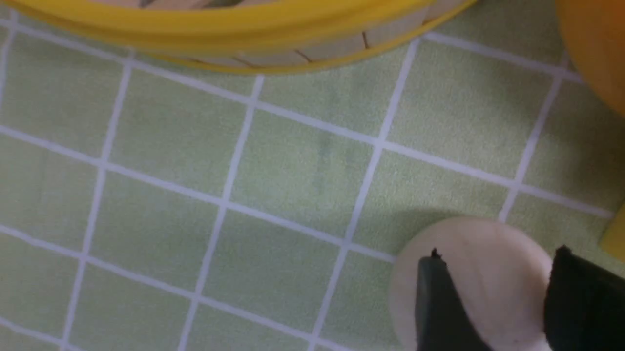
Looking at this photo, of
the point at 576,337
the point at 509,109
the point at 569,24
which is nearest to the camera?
the point at 576,337

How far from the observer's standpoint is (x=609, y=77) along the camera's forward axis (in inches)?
4.56

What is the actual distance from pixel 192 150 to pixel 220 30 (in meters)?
0.08

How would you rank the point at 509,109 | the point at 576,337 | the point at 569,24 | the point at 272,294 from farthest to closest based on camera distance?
1. the point at 272,294
2. the point at 509,109
3. the point at 569,24
4. the point at 576,337

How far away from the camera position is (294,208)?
0.17 m

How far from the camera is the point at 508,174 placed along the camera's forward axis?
0.15 m

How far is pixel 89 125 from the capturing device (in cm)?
17.8

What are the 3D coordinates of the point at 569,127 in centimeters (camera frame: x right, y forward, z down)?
(8.3, 15.0, -1.9)

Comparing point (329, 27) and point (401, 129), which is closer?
point (329, 27)

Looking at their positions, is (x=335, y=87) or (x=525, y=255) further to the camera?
(x=335, y=87)

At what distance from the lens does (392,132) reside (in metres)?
0.16

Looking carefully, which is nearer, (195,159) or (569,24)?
(569,24)

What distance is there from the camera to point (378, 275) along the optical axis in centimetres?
16.7

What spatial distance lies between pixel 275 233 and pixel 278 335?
4.1 centimetres

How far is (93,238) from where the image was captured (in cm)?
18.3

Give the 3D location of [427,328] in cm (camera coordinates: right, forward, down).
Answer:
(2.0, 8.6, 2.8)

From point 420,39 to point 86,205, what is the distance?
0.15 meters

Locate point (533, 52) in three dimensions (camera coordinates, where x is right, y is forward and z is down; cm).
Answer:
(7.1, 14.9, -4.4)

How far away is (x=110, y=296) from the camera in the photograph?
18.5 cm

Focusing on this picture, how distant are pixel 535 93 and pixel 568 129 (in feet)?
0.05

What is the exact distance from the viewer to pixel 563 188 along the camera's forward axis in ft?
0.50

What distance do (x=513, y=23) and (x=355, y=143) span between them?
6.6 cm

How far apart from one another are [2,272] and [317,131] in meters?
0.15
